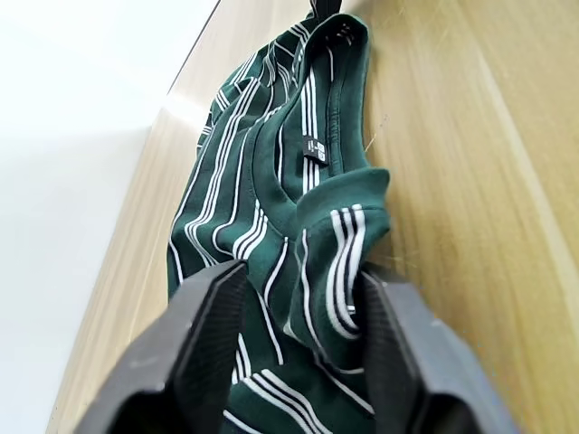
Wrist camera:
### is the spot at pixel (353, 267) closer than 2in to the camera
No

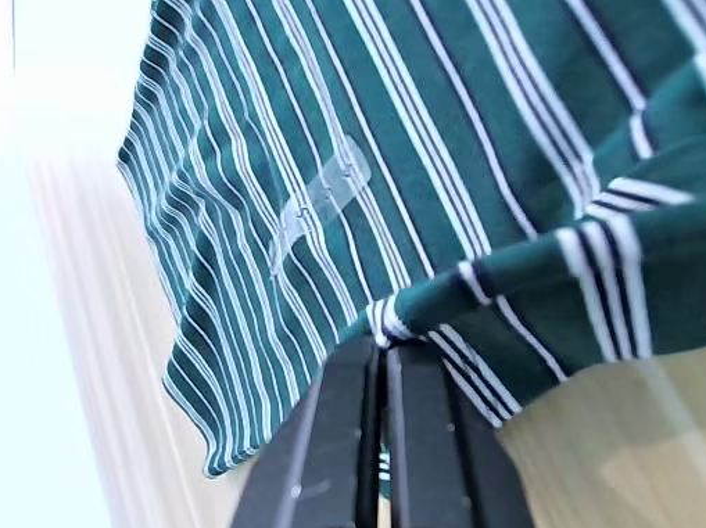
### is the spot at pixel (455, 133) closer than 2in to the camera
No

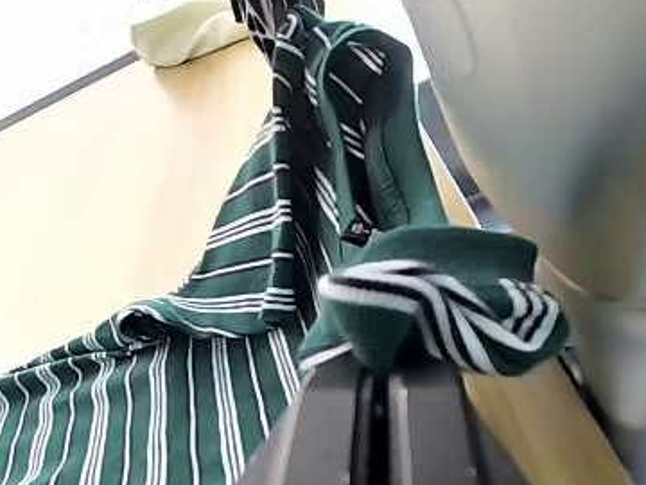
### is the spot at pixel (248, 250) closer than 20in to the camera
Yes

